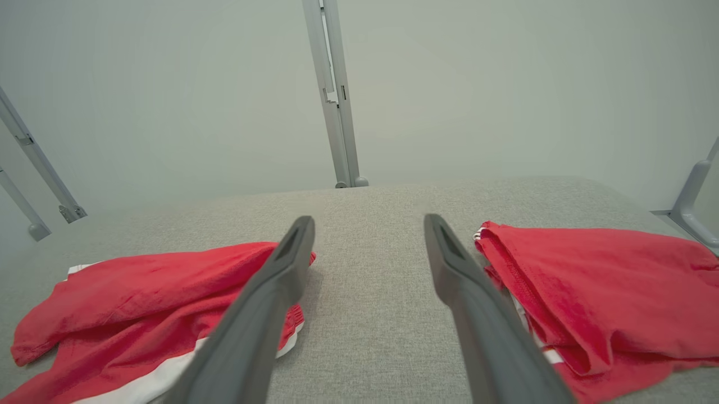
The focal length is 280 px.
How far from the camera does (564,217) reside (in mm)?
360

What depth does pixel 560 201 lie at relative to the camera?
40.0 centimetres

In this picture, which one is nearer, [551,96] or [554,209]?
[554,209]

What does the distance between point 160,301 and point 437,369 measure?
24.2 centimetres

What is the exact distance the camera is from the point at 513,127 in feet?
2.311

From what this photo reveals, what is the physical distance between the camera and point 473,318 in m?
0.070

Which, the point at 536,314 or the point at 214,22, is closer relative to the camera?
the point at 536,314

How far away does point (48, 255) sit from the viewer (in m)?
0.442

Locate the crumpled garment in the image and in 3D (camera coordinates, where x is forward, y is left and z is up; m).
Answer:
[141, 286], at (0.253, 0.202, -0.078)

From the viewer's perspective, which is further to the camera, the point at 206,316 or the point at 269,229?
the point at 269,229

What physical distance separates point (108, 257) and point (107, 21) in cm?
64.8

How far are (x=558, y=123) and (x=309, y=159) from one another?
2.160ft

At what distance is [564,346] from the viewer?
0.198 meters

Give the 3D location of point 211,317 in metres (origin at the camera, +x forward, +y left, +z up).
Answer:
(0.238, 0.127, -0.100)

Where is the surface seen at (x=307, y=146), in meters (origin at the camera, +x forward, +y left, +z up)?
(0.778, 0.143, 0.156)

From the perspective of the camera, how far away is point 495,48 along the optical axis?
622 mm

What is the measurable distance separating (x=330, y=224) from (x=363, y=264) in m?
0.100

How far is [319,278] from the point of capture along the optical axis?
1.013ft
